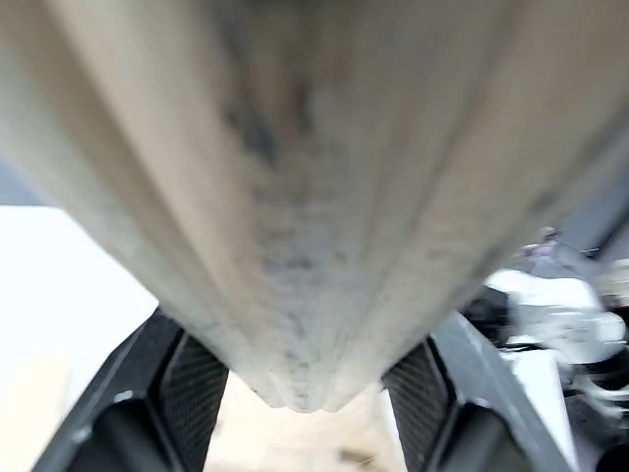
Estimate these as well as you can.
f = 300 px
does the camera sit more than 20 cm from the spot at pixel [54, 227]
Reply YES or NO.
YES
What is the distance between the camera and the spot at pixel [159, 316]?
roughly 6.5 cm
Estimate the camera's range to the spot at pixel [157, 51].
roughly 2.5 cm
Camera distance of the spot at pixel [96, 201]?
roughly 3.6 cm
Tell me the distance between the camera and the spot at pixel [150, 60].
roughly 2.6 cm
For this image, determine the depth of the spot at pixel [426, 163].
roughly 3.3 cm
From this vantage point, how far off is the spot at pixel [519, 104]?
roughly 2.9 cm
